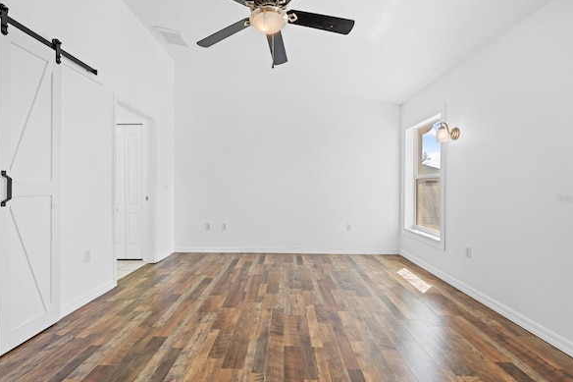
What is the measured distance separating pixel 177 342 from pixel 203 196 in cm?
348

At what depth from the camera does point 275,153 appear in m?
5.53

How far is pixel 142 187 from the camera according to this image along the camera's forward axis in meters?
4.83

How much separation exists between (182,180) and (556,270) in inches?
195

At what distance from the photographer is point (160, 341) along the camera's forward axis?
2228 mm

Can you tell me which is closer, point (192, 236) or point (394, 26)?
point (394, 26)

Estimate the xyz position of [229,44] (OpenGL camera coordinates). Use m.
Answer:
(-0.78, 1.98, -4.37)

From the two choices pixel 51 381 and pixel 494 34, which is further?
pixel 494 34

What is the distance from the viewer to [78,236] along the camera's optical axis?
2.95 meters

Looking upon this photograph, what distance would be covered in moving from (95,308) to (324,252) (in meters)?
3.57

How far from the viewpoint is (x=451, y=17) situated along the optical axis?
2755mm

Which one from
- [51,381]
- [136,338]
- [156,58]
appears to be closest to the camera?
[51,381]

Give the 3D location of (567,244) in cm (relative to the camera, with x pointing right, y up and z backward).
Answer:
(195, -37, -227)

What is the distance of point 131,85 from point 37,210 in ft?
7.10

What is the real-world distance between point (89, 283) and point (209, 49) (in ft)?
11.4

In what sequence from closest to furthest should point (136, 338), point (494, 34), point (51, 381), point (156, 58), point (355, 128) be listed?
1. point (51, 381)
2. point (136, 338)
3. point (494, 34)
4. point (156, 58)
5. point (355, 128)

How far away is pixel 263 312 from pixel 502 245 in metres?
2.23

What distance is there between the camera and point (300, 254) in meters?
5.39

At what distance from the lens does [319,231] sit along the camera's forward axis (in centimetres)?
552

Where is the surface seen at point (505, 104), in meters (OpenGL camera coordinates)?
(1.92, 0.76, -2.89)

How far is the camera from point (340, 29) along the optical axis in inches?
97.9

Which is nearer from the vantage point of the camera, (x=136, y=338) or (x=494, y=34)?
(x=136, y=338)

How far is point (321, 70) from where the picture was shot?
183 inches
